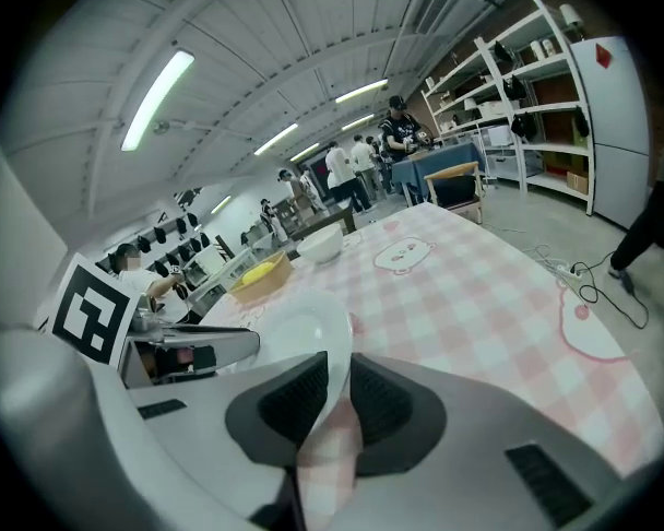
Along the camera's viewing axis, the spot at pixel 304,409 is 73 mm out.
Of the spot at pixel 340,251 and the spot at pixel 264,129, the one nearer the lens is the spot at pixel 340,251.
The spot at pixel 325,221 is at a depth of 1574 mm.
